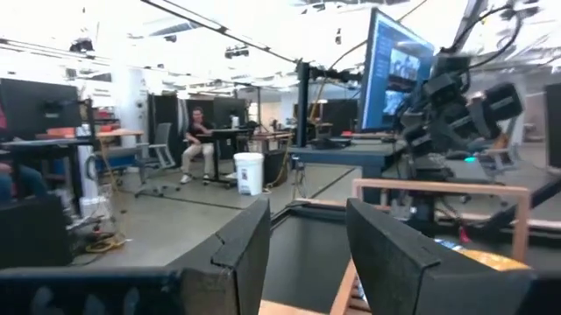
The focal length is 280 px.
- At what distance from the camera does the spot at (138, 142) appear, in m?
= 4.41
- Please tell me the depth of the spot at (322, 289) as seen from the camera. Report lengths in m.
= 0.47
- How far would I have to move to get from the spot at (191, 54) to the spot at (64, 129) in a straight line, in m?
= 3.17
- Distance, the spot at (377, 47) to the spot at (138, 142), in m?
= 4.29
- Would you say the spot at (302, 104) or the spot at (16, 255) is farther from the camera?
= spot at (16, 255)
